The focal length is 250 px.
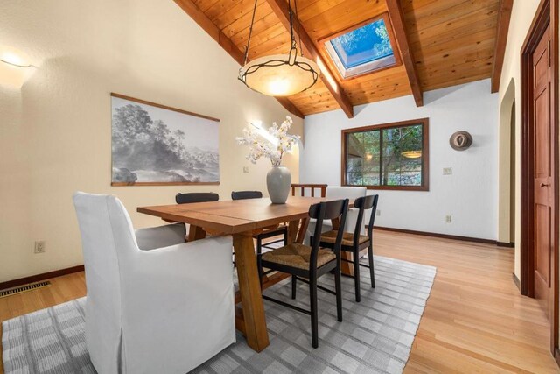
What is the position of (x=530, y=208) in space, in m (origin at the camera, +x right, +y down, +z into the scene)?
(2.04, 0.17, 2.00)

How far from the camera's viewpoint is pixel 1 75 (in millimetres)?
2119

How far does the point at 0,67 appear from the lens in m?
2.11

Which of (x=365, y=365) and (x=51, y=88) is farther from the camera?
(x=51, y=88)

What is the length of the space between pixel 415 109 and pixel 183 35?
3.88 m

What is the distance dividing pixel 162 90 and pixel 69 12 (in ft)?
3.51

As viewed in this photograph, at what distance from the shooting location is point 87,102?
262 cm

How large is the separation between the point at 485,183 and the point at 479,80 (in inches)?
61.1

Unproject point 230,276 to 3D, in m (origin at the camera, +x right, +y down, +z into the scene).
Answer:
(-0.27, 0.48, 1.33)

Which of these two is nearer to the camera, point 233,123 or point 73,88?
point 73,88

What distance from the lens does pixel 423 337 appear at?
4.89 ft

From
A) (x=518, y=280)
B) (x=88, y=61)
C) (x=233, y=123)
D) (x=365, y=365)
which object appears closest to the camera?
(x=365, y=365)

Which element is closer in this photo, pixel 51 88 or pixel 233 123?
pixel 51 88

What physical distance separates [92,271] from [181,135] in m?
2.57

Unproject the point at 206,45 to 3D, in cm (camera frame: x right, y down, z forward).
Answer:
(-112, -217, 376)

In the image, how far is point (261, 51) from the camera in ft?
13.5

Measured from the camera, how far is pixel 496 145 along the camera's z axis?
355cm

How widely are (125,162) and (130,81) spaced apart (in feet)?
3.22

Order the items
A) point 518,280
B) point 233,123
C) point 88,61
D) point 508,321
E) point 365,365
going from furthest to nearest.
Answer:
point 233,123 → point 88,61 → point 518,280 → point 508,321 → point 365,365

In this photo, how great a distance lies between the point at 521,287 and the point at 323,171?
3759 mm

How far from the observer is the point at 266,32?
376 centimetres

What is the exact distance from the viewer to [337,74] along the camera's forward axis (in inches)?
168

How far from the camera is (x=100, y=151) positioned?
2.70 m
